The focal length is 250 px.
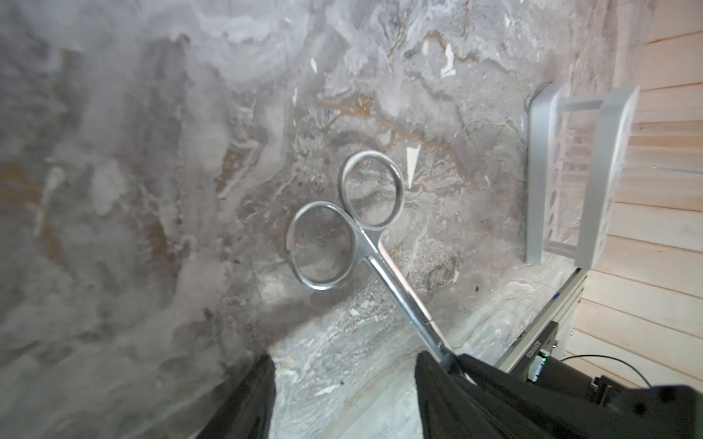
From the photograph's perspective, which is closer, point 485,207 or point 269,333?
point 269,333

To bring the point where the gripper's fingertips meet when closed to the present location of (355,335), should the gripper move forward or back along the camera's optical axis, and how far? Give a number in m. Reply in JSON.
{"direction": "forward", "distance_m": 0.029}

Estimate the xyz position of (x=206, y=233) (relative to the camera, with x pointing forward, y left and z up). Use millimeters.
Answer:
(73, 41, -2)

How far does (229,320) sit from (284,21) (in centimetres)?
9.0

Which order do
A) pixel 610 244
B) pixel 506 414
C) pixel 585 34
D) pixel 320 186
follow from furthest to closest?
pixel 610 244 → pixel 585 34 → pixel 506 414 → pixel 320 186

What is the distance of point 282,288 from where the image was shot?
0.305ft

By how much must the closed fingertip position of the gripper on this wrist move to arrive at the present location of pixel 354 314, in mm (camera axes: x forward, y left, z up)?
(26, -6, 11)

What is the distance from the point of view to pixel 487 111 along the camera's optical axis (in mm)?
150

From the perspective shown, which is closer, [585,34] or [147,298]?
[147,298]

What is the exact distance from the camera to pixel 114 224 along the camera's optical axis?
61 mm

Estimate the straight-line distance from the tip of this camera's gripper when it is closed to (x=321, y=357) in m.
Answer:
0.02

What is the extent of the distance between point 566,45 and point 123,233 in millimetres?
306

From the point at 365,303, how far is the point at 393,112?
8.4 centimetres

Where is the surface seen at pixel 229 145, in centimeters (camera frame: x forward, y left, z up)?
(7.2, 3.3, 2.2)

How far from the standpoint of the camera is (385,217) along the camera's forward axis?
118 millimetres

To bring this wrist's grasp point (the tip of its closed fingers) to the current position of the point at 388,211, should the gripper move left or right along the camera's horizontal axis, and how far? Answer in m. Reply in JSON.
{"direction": "right", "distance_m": 0.022}

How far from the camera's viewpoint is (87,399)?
0.213ft

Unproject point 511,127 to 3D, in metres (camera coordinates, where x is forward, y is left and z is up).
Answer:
(0.173, -0.118, 0.065)

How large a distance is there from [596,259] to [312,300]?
0.27m

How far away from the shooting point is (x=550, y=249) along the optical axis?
0.25 metres

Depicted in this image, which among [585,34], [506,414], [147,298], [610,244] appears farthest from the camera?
[610,244]

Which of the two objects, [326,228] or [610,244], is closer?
[326,228]

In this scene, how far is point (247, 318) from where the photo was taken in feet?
0.29

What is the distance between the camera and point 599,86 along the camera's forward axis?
28.1 cm

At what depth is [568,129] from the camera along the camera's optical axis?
7.74 inches

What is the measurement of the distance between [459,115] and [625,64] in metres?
0.39
